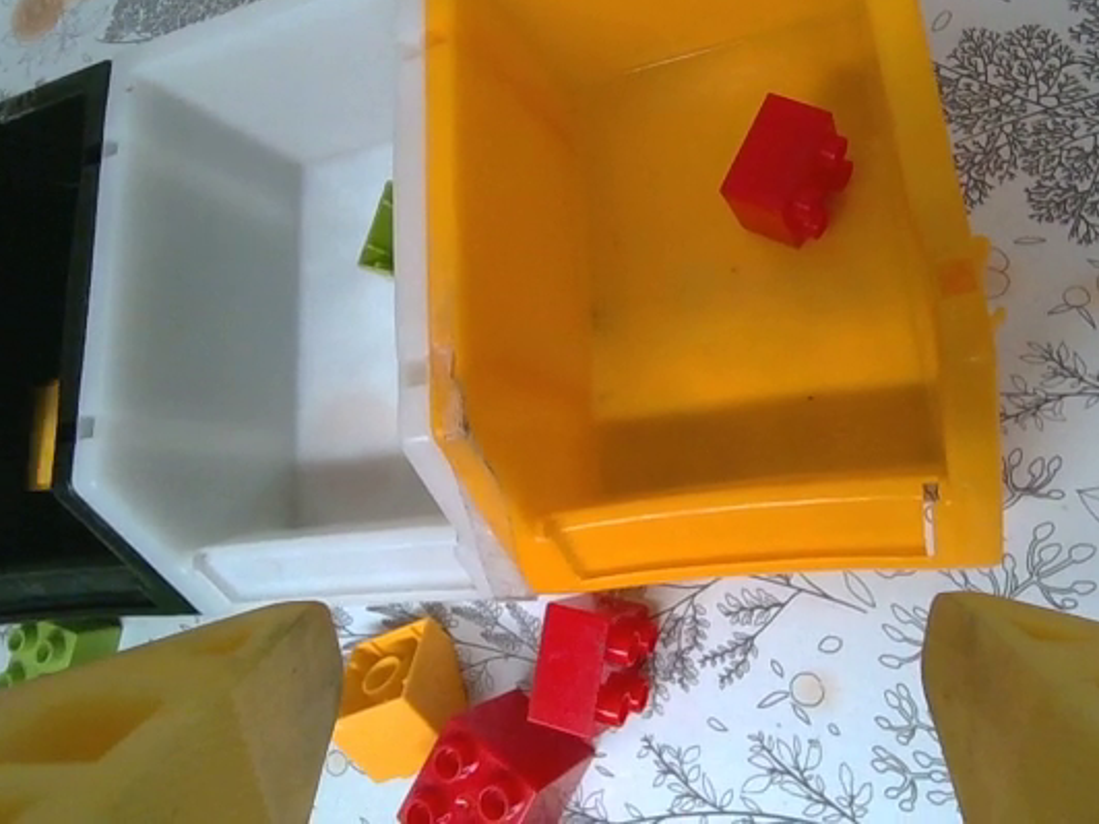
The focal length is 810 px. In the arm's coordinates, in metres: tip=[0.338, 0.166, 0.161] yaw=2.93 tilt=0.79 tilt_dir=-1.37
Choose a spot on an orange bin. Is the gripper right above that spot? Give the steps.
Orange bin: at (740, 535)
Spot straight below the gripper: (824, 582)
Offset right in the image: about -0.013 m
Offset up in the image: about 0.013 m
Image right, in the arm's axes = (cos(yaw), sin(yaw)) = (cos(2.93), sin(2.93)) = (-0.978, 0.210)
Image up, in the arm's axes = (-sin(yaw), cos(yaw)) = (-0.210, -0.978)
Move = offset right * image right + offset up * image up = -0.013 * (-0.978, 0.210) + 0.013 * (-0.210, -0.978) = (0.010, -0.015) m
Target = tip + move = (0.338, 0.166) + (0.010, -0.015) = (0.348, 0.151) m
Distance to move = sqrt(0.010^2 + (-0.015)^2) = 0.018 m
Lined up (within 0.02 m)? 0.018 < 0.02, so yes
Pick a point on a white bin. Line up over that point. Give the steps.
White bin: at (244, 370)
Spot straight below the gripper: (824, 582)
Offset right in the image: about -0.187 m
Offset up in the image: about 0.071 m
Image right, in the arm's axes = (cos(yaw), sin(yaw)) = (cos(2.93), sin(2.93)) = (-0.978, 0.210)
Image up, in the arm's axes = (-sin(yaw), cos(yaw)) = (-0.210, -0.978)
Move = offset right * image right + offset up * image up = -0.187 * (-0.978, 0.210) + 0.071 * (-0.210, -0.978) = (0.168, -0.109) m
Target = tip + move = (0.338, 0.166) + (0.168, -0.109) = (0.506, 0.057) m
Distance to move = sqrt(0.168^2 + (-0.109)^2) = 0.200 m
Lined up to begin with (within 0.02 m)? 0.200 >= 0.02, so no
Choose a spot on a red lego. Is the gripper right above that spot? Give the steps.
Red lego: at (788, 170)
Spot straight below the gripper: (824, 582)
Offset right in the image: about 0.005 m (measured parallel to the ground, though from here the point appears left of the landing spot)
Offset up in the image: about 0.107 m
Image right, in the arm's axes = (cos(yaw), sin(yaw)) = (cos(2.93), sin(2.93)) = (-0.978, 0.210)
Image up, in the arm's axes = (-sin(yaw), cos(yaw)) = (-0.210, -0.978)
Move = offset right * image right + offset up * image up = 0.005 * (-0.978, 0.210) + 0.107 * (-0.210, -0.978) = (-0.027, -0.104) m
Target = tip + move = (0.338, 0.166) + (-0.027, -0.104) = (0.311, 0.062) m
Distance to move = sqrt((-0.027)^2 + (-0.104)^2) = 0.107 m
Lined up (within 0.02 m)? 0.107 >= 0.02, so no
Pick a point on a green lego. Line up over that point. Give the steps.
Green lego: at (48, 643)
Spot straight below the gripper: (824, 582)
Offset right in the image: about -0.280 m
Offset up in the image: about -0.021 m
Image right, in the arm's axes = (cos(yaw), sin(yaw)) = (cos(2.93), sin(2.93)) = (-0.978, 0.210)
Image up, in the arm's axes = (-sin(yaw), cos(yaw)) = (-0.210, -0.978)
Move = offset right * image right + offset up * image up = -0.280 * (-0.978, 0.210) + (-0.021) * (-0.210, -0.978) = (0.278, -0.038) m
Target = tip + move = (0.338, 0.166) + (0.278, -0.038) = (0.616, 0.128) m
Distance to move = sqrt(0.278^2 + (-0.038)^2) = 0.281 m
Lined up to begin with (within 0.02 m)? 0.281 >= 0.02, so no
